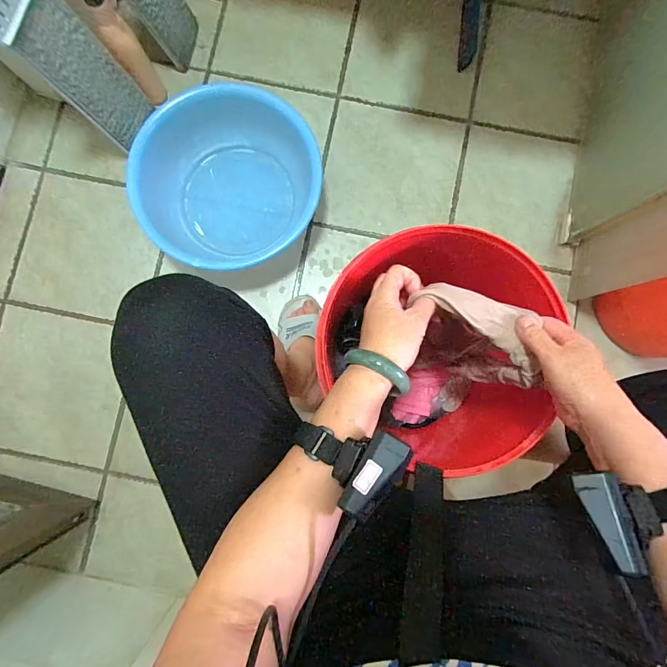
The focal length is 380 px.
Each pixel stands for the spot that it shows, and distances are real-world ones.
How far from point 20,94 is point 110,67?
280 millimetres

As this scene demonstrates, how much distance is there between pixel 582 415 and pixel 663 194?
49.3 centimetres

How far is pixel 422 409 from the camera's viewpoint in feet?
2.190

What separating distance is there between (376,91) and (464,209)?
13.31 inches

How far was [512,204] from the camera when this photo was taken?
0.840 m

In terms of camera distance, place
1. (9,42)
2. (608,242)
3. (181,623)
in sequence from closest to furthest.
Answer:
(181,623), (9,42), (608,242)

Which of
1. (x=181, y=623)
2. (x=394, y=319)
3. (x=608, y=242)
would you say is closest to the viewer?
(x=181, y=623)

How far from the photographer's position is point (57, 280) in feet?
2.683

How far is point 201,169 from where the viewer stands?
2.751 ft

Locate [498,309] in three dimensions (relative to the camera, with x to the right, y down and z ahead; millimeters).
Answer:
(171, -24, 391)

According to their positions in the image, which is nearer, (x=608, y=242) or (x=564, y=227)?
(x=608, y=242)

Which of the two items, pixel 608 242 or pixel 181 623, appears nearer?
pixel 181 623

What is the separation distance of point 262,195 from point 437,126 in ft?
1.386

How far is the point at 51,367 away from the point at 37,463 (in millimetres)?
189

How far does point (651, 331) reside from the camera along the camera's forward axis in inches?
26.69

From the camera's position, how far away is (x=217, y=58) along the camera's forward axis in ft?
2.870

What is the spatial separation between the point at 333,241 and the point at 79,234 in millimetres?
550

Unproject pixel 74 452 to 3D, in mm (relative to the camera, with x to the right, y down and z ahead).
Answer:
(-511, 234, 745)

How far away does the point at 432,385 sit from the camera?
68.2cm

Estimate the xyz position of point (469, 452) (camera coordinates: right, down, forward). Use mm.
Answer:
(213, 186, 594)

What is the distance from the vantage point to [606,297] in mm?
747

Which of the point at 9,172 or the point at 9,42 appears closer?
the point at 9,42

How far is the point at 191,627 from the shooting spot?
256mm
